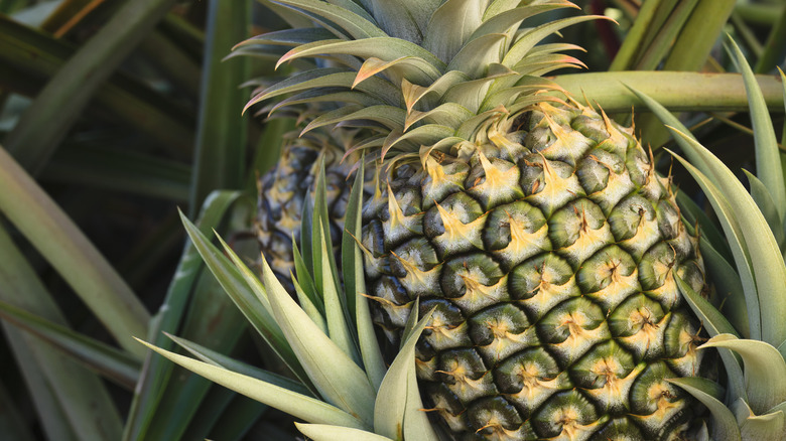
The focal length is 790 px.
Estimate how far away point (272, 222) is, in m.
0.409
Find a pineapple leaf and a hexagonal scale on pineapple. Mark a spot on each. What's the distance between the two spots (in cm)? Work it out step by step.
Pineapple leaf: pixel (265, 393), depth ≈ 28.9 cm
Hexagonal scale on pineapple: pixel (572, 329), depth ≈ 29.6 cm
Difference across the image ≈ 11.6 cm
Depth difference = 29.6 − 28.9 = 0.7 cm
Total distance = √(difference across the image² + depth difference²) = √(11.6² + 0.7²) = 11.6 cm
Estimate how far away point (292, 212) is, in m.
0.401
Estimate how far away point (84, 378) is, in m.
0.434
